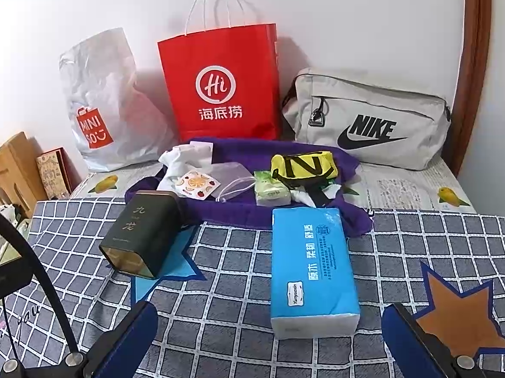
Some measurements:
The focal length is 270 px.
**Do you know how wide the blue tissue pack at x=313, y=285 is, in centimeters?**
~8.4 centimeters.

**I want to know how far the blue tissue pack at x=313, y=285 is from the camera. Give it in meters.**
~0.256 meters.

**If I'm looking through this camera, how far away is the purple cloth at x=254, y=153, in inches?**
~21.2 inches.

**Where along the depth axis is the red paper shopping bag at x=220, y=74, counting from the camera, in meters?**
~0.455 meters.

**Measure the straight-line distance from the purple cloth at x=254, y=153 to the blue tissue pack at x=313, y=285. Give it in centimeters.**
~36.2 centimeters.

